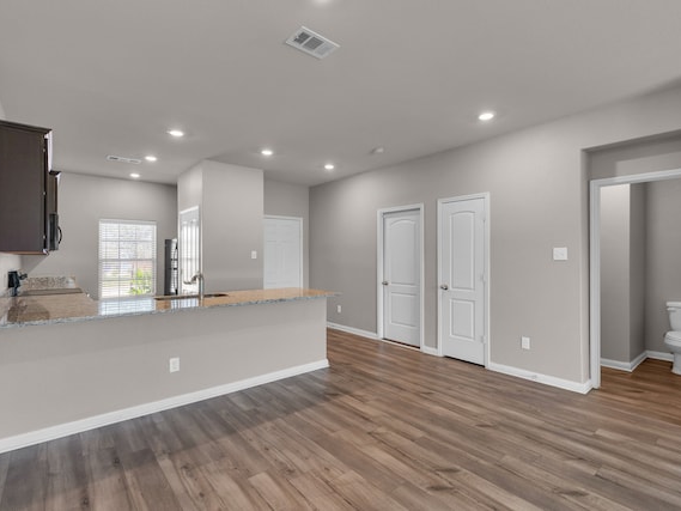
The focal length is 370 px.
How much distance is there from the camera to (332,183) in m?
6.45

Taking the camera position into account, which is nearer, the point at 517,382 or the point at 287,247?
the point at 517,382

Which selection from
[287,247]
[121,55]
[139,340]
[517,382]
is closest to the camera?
[121,55]

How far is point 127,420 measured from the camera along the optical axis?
294cm

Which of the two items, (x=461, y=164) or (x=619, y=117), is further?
(x=461, y=164)

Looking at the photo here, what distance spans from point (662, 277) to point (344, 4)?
16.4 ft

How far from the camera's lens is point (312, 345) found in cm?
416

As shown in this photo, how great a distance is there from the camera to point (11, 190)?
8.43ft

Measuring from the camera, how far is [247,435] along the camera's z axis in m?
2.68

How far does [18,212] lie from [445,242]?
4050 mm

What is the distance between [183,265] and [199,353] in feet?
9.29

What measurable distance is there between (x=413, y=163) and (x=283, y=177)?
226 cm

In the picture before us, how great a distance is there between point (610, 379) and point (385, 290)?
291cm

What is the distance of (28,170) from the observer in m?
2.62

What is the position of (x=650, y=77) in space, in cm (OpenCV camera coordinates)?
(229, -132, 266)

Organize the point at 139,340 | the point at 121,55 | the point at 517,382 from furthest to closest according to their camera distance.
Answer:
the point at 517,382
the point at 139,340
the point at 121,55

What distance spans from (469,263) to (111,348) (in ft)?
11.9

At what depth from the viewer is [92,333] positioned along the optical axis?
2.82m

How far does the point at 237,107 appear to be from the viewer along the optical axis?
3.35 meters

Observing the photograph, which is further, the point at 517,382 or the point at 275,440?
the point at 517,382

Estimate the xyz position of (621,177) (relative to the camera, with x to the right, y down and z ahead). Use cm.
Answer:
(258, -71, 331)

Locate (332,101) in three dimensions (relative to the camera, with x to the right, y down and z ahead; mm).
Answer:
(-68, -1325, 3190)

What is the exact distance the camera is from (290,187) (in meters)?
6.70
